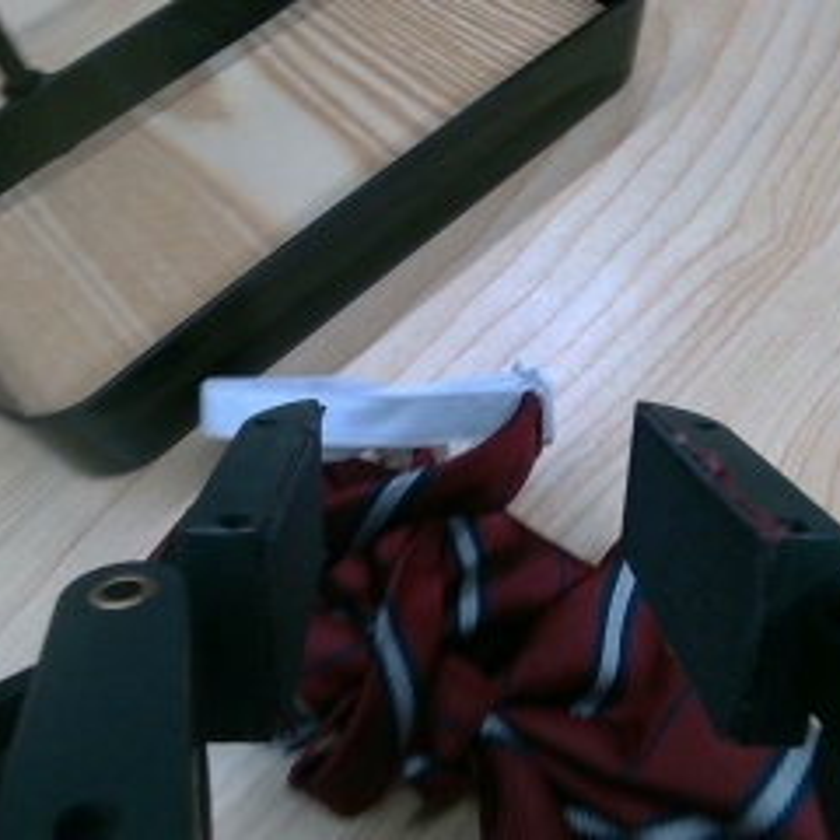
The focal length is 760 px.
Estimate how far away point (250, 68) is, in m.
0.227
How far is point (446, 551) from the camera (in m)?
0.141
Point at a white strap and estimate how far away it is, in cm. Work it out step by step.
Pixel: (446, 411)
Edge pixels: (375, 388), (377, 447)
Size in pixels = sqrt((377 - 375)^2 + (447 - 388)^2) = 59 px
True size ≈ 1.2 cm
Distance from the camera = focal length * true size / size in pixels = 760 * 1.2 / 59 = 15.5 cm
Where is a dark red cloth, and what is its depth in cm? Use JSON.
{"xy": [491, 680], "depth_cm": 13.1}
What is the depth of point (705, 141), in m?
0.203
